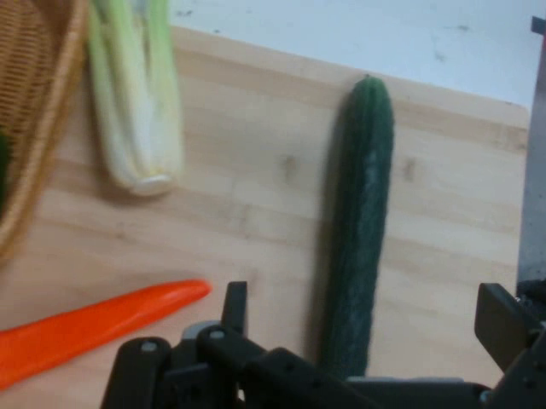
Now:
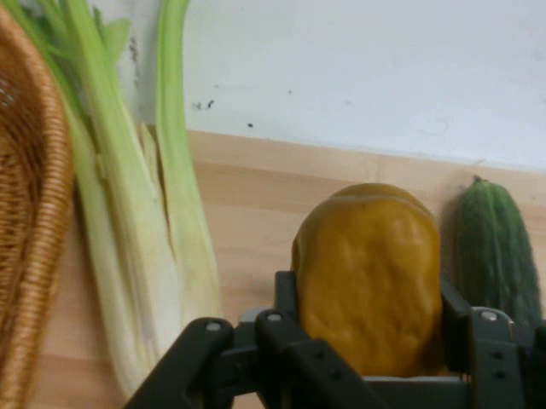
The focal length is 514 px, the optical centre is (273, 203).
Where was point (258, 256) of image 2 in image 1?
[211, 114]
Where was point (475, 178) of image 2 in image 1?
[366, 75]
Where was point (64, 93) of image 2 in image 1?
out of view
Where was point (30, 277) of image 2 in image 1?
[59, 75]
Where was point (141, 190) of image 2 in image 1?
[133, 51]
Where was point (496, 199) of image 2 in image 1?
[370, 82]
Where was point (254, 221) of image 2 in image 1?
[211, 91]
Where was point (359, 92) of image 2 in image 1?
[297, 15]
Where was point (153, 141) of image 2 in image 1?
[145, 26]
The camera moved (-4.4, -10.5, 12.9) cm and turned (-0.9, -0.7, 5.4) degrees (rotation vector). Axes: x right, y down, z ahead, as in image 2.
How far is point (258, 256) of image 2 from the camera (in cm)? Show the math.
Match in image 1: (211, 114)
Lens distortion: small
Corrected for the turn = (211, 114) rotated by (0.9, 0.7, -5.4) degrees = (209, 112)
Shift in y = 112 - 256 = -144 px
Pixels from centre = 112 - 203 = -91 px
Depth = (focal length * move down - pixels from centre * move ahead) / shift = (514 * (-10.5) - (-91) * 12.9) / (-144) = (-5397 - (-1173.9)) / (-144) = -4223.1 / (-144) = 29.3 cm
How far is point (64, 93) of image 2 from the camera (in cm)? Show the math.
Match in image 1: out of view, so can't triangulate
Estimated depth ≈ 29.1 cm
